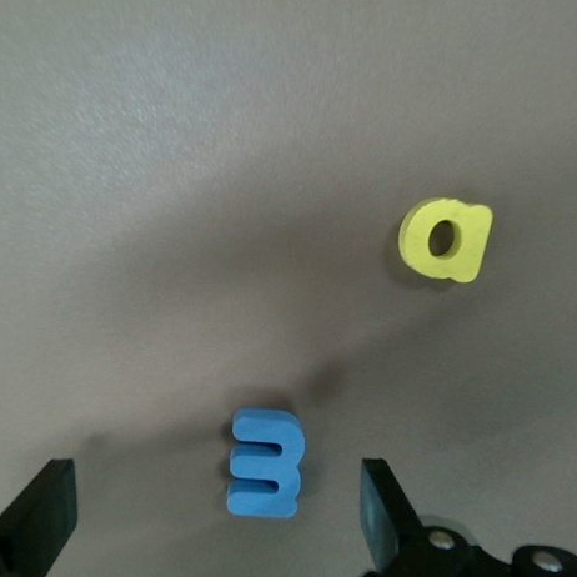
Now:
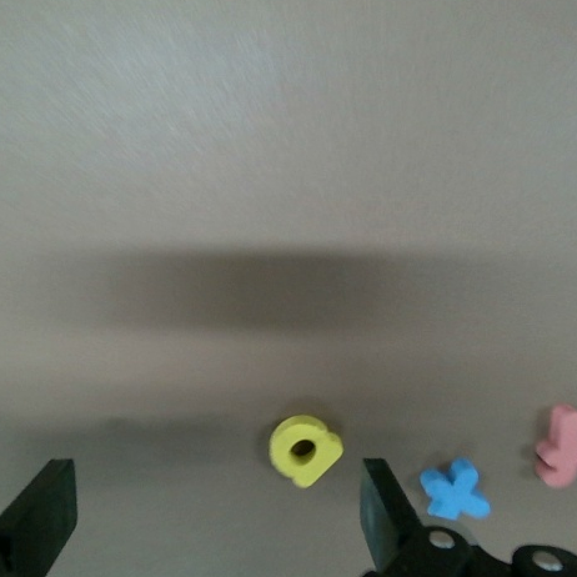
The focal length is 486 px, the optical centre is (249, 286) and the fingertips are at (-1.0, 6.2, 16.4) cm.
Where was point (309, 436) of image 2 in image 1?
[441, 215]
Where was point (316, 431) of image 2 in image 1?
[446, 204]
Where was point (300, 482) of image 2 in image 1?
[463, 277]
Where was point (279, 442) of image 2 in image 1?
[410, 243]
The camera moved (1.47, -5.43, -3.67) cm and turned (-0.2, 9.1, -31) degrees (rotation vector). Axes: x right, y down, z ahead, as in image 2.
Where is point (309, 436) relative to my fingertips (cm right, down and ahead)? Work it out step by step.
In image 1: (441, 215)
Lens distortion: small
Corrected for the turn = (441, 215) rotated by (0.2, -9.1, 31) degrees = (369, 301)
Disparity in y = 301 - 436 = -135 px
Pixels from centre = 301 - 286 = 15 px
Depth = (focal length × move down - pixels from centre × move ahead) / disparity = (486 × (-5.43) - 15 × (-3.67)) / (-135) = (-2638.98 - (-55.05)) / (-135) = -2583.93 / (-135) = 19.1 cm
Right of the camera = (x - centre x) × depth / focal length = (309 - 249) × 19.1 / 486 = 2.4 cm
Down from the camera = (y - centre y) × depth / focal length = (436 - 286) × 19.1 / 486 = 5.9 cm
Offset = (right, down, depth) - fingertips = (2.4, 5.9, 19.1) - (-1.0, 6.2, 16.4) = (3.4, -0.3, 2.7) cm
Would the fingertips close on that exact spot? no
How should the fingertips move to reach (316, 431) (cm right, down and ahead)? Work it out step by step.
In image 1: (446, 204)
Lens distortion: small
Corrected for the turn = (446, 204) rotated by (0.2, -9.1, 31) degrees = (378, 294)
Disparity in y = 294 - 431 = -137 px
Pixels from centre = 294 - 286 = 8 px
Depth = (focal length × move down - pixels from centre × move ahead) / disparity = (486 × (-5.43) - 8 × (-3.67)) / (-137) = (-2638.98 - (-29.36)) / (-137) = -2609.62 / (-137) = 19.0 cm
Right of the camera = (x - centre x) × depth / focal length = (316 - 249) × 19.0 / 486 = 2.6 cm
Down from the camera = (y - centre y) × depth / focal length = (431 - 286) × 19.0 / 486 = 5.7 cm
Offset = (right, down, depth) - fingertips = (2.6, 5.7, 19.0) - (-1.0, 6.2, 16.4) = (3.6, -0.5, 2.6) cm
Would the fingertips close on that exact spot? no
